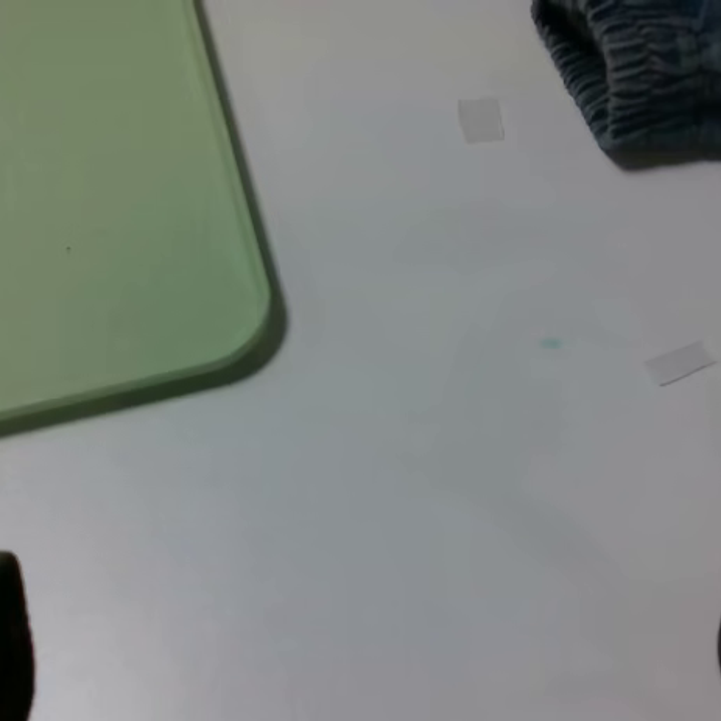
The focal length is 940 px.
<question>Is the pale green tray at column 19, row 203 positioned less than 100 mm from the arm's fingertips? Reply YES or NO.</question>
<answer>NO</answer>
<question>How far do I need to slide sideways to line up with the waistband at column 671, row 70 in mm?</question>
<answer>right by 115</answer>
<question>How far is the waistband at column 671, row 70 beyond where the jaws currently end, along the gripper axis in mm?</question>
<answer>245</answer>
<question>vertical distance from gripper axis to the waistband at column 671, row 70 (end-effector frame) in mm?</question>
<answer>up by 44</answer>
